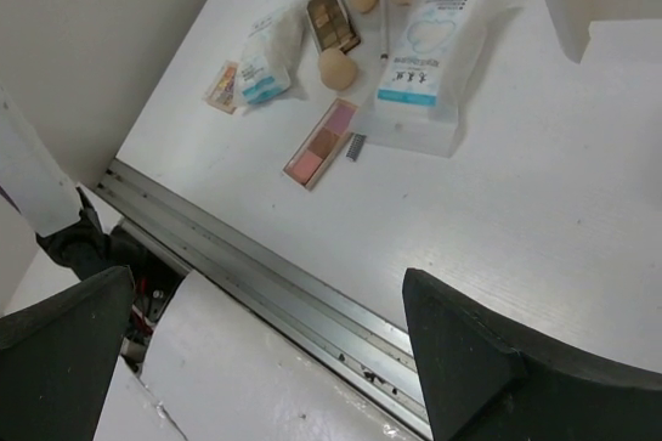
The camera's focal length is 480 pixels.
Does the flat pink palette appear on the left or right relative to the tool tip? Format: JSON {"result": "right"}
How far ahead of the fingertips, along the approach axis, is the flat pink palette? In m, please. Format: JSON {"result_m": 0.328}
